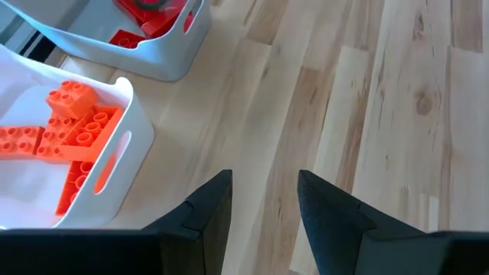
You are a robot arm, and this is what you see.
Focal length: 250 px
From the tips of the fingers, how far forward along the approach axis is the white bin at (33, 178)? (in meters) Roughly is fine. Approx. 0.13 m.
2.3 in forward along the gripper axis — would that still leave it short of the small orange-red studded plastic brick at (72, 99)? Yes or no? Yes.
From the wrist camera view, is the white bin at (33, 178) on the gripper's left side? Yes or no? Yes.
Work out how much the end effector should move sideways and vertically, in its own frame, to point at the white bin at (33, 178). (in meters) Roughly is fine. 0.23 m left, 0.07 m down.
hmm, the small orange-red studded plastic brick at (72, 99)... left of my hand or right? Left.
